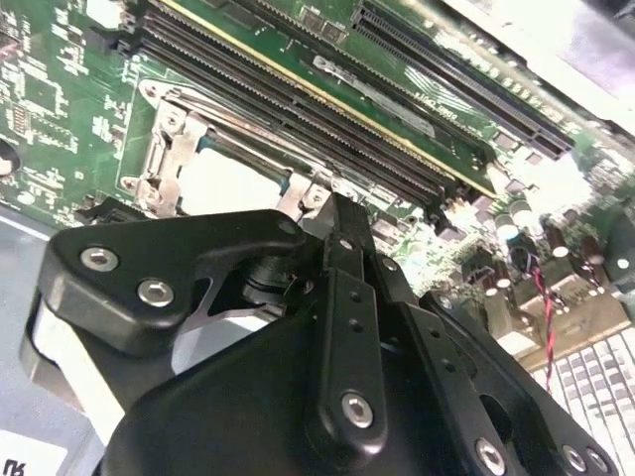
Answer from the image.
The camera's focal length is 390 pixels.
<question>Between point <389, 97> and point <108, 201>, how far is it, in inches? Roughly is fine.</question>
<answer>About 6 inches, straight-line.</answer>
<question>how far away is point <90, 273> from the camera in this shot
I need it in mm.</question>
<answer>It's roughly 69 millimeters from the lens.</answer>
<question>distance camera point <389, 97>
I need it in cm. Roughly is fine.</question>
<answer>Around 14 centimeters.</answer>
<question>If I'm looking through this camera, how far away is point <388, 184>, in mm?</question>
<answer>Approximately 170 millimeters.</answer>
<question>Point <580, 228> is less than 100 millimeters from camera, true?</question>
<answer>No</answer>
